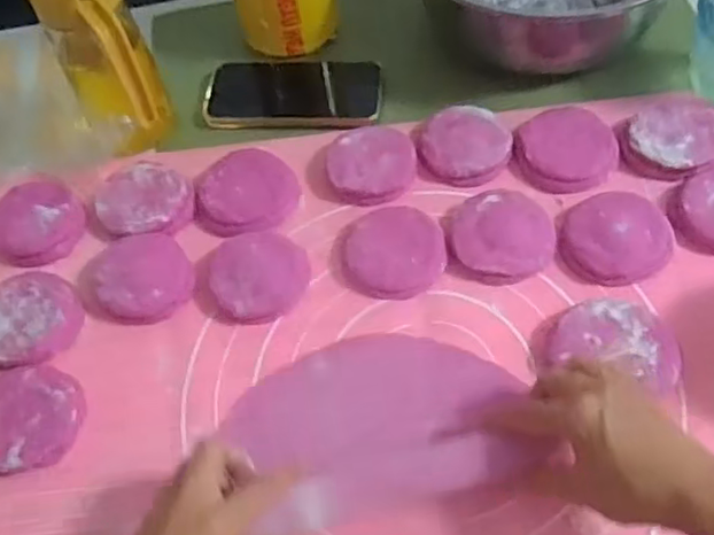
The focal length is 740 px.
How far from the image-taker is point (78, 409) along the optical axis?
0.521 m

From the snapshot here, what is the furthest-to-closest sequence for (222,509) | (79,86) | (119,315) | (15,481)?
(79,86), (119,315), (15,481), (222,509)

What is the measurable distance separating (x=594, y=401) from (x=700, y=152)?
0.951 ft

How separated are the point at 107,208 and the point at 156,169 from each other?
53mm

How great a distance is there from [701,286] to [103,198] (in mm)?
479

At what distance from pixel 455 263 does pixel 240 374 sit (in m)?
0.180

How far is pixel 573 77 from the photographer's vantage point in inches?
26.79

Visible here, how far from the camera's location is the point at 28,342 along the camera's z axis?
1.813ft

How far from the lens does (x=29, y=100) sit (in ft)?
2.397

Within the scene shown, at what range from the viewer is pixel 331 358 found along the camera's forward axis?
535 mm

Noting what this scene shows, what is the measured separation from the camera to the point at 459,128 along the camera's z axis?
24.66 inches

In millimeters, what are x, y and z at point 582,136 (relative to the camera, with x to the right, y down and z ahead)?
(187, -106, 613)

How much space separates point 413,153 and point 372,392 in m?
0.210

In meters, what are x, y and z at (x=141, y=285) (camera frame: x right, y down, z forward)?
(-0.161, 0.016, 0.565)

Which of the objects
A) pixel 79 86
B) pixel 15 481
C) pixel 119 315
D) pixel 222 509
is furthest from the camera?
pixel 79 86

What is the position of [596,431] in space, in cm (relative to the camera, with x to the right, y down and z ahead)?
(13.2, 9.1, 39.2)

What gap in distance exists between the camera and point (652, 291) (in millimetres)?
556

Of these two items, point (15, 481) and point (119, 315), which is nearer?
point (15, 481)

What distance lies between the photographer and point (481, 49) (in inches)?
27.11

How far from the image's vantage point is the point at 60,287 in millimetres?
578

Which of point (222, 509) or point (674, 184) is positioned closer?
point (222, 509)

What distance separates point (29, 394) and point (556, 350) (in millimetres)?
372

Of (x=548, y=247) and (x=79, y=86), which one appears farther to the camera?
(x=79, y=86)
